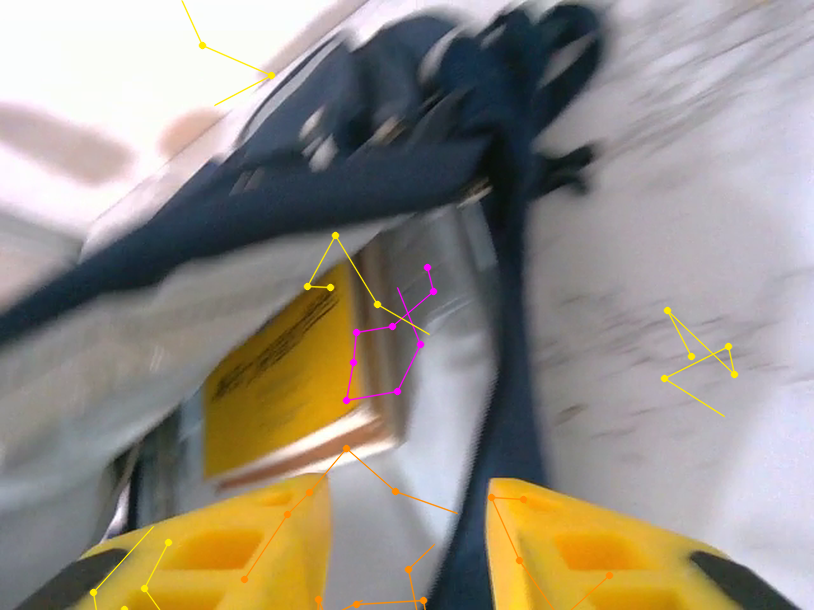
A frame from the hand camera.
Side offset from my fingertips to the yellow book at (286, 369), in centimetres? 7.5 centimeters to the left
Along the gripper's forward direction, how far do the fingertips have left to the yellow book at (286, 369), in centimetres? 19.0 centimeters
